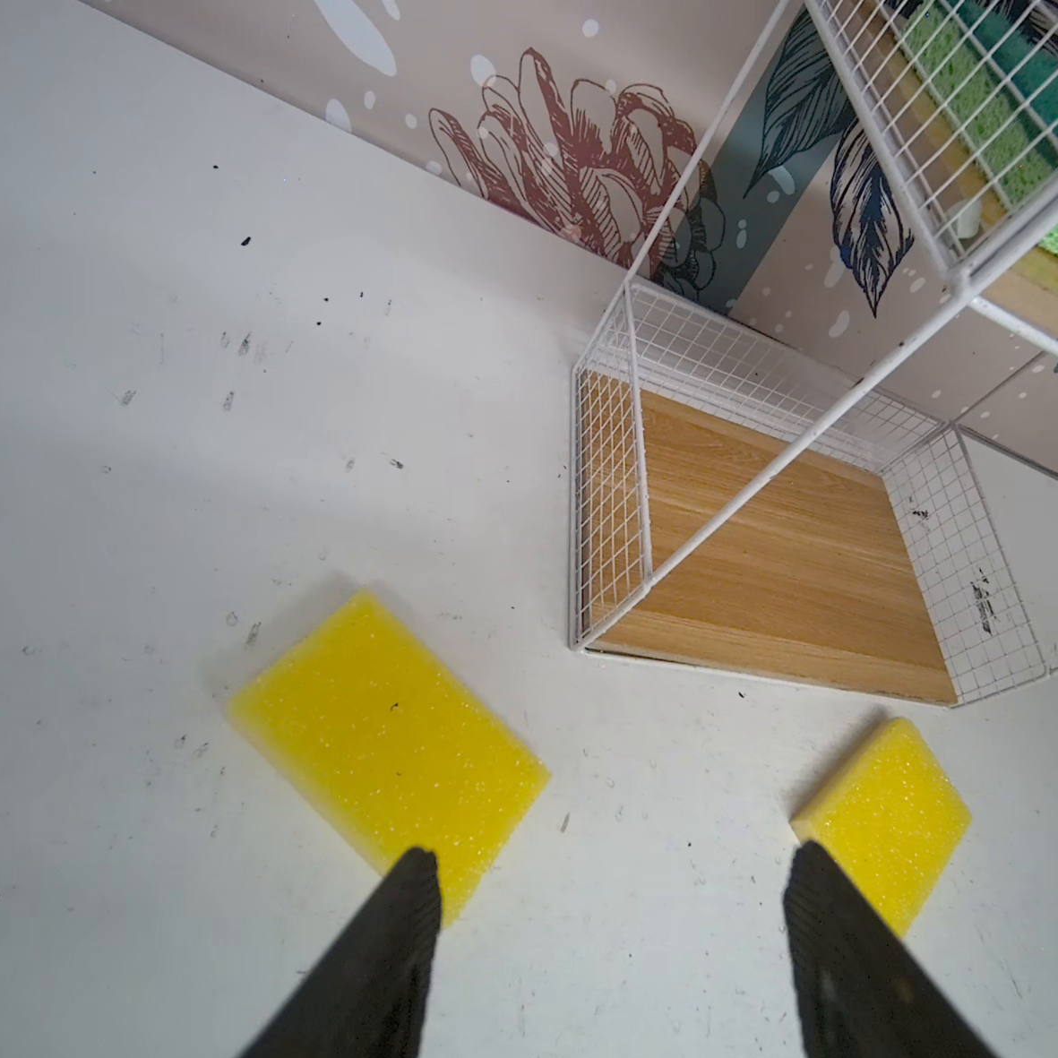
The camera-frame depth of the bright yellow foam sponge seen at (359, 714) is 24 centimeters.
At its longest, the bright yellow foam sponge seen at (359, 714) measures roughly 11 centimeters.
